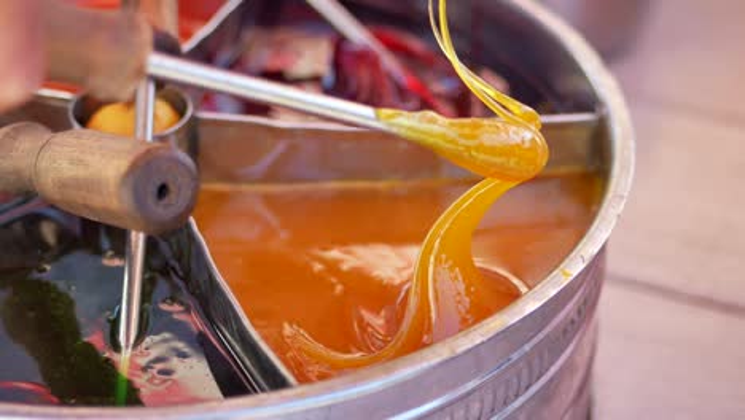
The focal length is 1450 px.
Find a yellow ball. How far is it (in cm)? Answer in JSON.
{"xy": [128, 118], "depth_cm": 63.0}
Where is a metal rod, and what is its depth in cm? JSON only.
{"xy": [134, 237], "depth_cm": 58.5}
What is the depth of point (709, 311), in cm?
70.8
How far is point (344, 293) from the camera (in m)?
0.602
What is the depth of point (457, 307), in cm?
56.3
